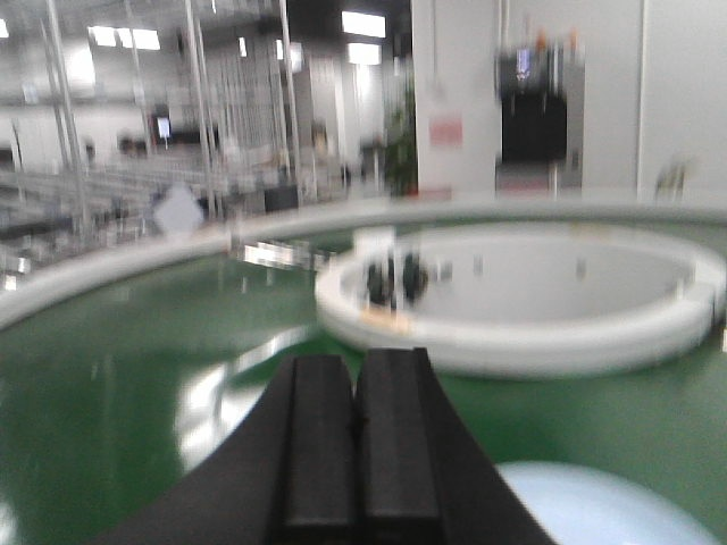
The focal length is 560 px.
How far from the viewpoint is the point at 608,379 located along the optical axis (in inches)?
22.56

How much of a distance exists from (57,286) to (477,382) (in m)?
0.782

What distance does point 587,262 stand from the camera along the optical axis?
1.072 m

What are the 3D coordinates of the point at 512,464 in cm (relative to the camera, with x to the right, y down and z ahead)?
(12.6, 17.0, 44.6)

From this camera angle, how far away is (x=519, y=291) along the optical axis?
1.135 m

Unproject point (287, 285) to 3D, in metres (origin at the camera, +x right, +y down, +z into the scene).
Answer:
(-0.117, 0.065, 1.002)

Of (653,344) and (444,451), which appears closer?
(444,451)

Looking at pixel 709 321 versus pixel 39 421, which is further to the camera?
pixel 709 321

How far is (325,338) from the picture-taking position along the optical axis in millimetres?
735

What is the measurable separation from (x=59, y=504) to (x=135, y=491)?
55 mm

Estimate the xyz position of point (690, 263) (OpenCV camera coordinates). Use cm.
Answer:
(50.8, 2.2, 85.5)

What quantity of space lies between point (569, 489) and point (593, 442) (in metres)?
0.090

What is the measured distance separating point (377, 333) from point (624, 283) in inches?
22.29

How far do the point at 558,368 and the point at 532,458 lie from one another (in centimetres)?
16.3

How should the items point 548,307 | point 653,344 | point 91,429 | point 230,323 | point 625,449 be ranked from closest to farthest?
point 625,449 < point 91,429 < point 653,344 < point 230,323 < point 548,307

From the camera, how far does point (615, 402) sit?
20.79 inches

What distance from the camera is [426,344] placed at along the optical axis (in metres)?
0.632

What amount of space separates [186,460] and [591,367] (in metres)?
0.410

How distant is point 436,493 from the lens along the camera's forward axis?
0.077m

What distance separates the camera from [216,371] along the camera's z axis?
2.161 feet

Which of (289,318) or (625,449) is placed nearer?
(625,449)

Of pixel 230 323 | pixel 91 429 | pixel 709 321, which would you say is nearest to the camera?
pixel 91 429

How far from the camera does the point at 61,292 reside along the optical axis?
1.010 meters
